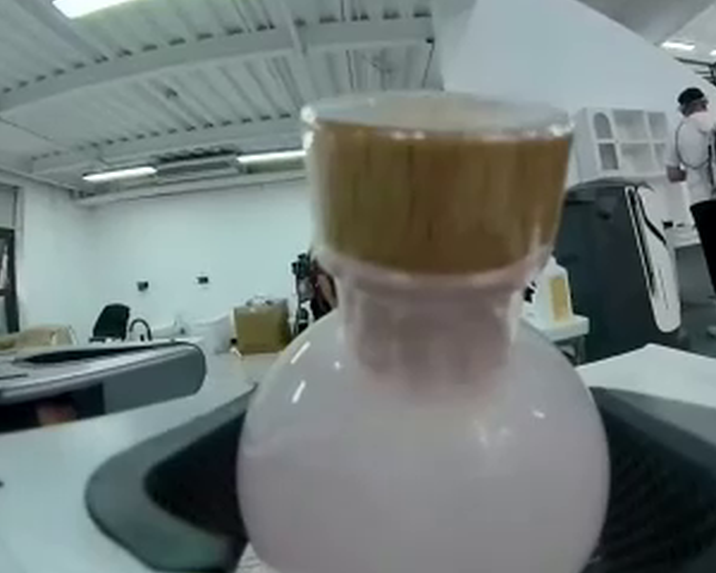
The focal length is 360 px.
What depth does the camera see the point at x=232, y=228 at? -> around 17.2ft
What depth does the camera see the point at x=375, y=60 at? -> around 9.3ft
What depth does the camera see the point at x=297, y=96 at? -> around 11.3ft
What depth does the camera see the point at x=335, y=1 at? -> around 6.5ft
